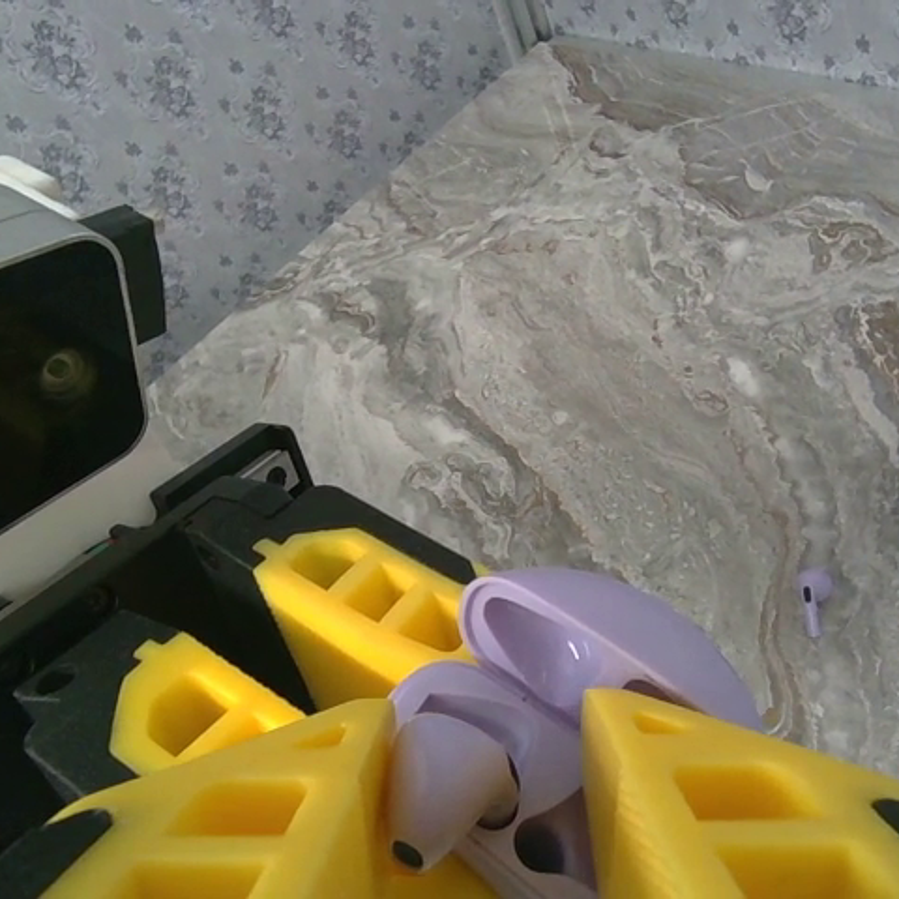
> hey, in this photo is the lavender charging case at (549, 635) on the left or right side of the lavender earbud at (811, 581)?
left
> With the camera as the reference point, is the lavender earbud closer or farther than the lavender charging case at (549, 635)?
farther
